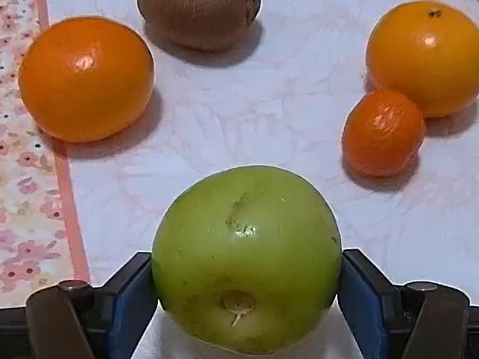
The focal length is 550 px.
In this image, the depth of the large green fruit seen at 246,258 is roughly one hundred twenty-five millimetres.
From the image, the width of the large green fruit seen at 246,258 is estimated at forty-seven millimetres.
